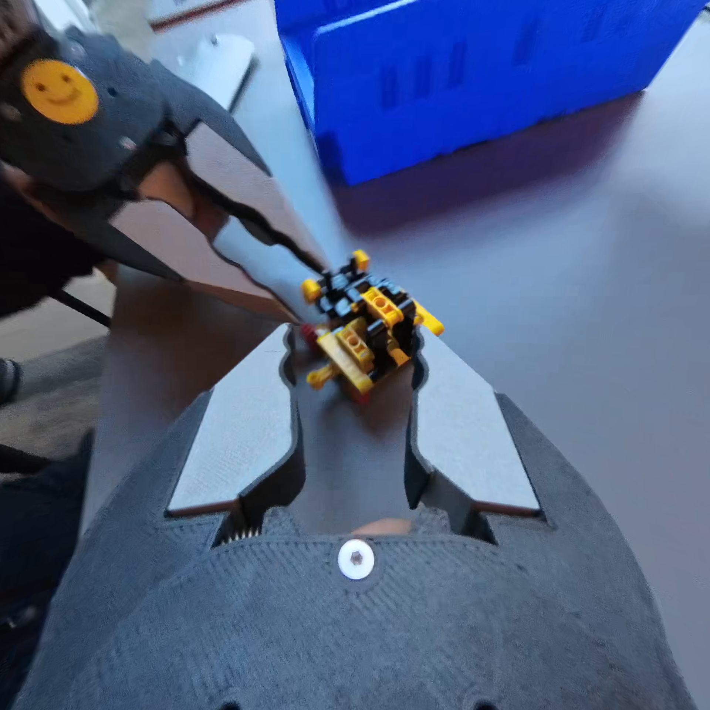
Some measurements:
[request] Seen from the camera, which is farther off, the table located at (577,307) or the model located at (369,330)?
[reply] the table
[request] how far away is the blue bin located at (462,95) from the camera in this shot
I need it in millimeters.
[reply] 216 millimeters
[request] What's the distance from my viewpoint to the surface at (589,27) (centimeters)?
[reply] 19.7 centimeters
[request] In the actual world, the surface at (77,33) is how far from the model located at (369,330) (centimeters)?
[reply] 18.6 centimeters
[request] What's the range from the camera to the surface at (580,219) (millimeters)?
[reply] 208 millimeters
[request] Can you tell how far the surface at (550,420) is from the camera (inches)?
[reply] 6.2 inches
